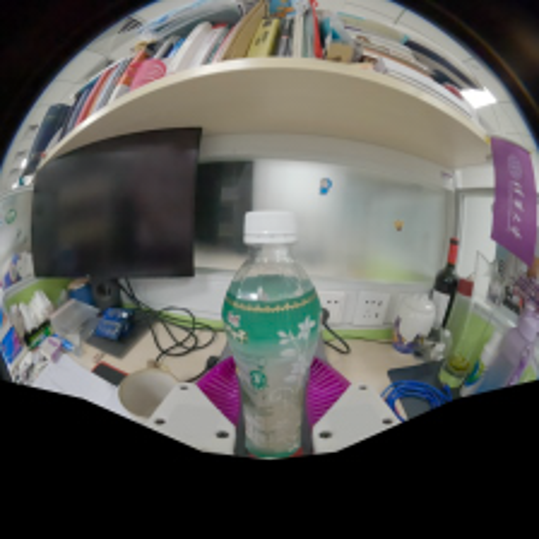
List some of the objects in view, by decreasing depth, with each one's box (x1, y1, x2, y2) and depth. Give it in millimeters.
black cable: [118, 279, 219, 380], 473 mm
dark wine bottle: [433, 238, 460, 327], 360 mm
white ceramic jar: [392, 294, 436, 354], 350 mm
beige cup: [118, 368, 178, 424], 200 mm

